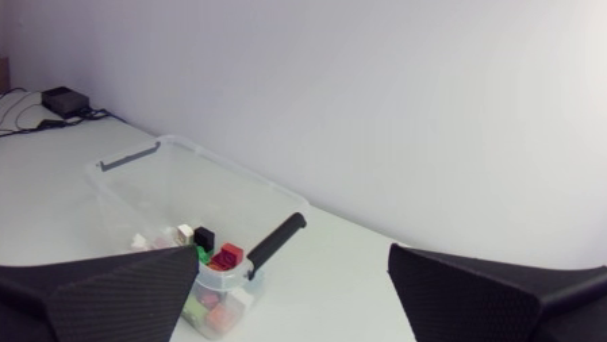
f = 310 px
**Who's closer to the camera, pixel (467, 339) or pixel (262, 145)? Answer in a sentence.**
Looking at pixel (467, 339) and pixel (262, 145), the camera sits closer to pixel (467, 339).

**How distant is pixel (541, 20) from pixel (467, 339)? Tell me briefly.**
Straight-line distance, pixel (467, 339) to pixel (541, 20): 64.2 cm.

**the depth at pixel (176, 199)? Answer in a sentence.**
By my estimate, pixel (176, 199) is 51.8 cm from the camera.

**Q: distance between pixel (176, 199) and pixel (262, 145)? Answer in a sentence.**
The distance separating pixel (176, 199) and pixel (262, 145) is roughly 28.2 cm.

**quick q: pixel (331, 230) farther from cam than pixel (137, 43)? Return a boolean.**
False

